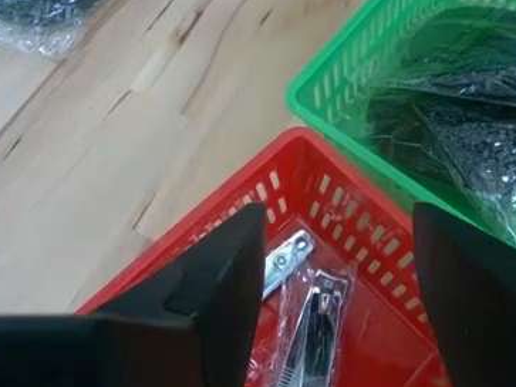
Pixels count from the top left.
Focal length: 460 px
Q1. For a person standing where the camera is and facing the same way, which hand, left or right, is farther from the green basket near 488,39?
A1. left

Q2. Imagine arms parked at each side of the frame. Which arm, left or right, would need to stretch less to reach the red basket near 336,202?
A2. right

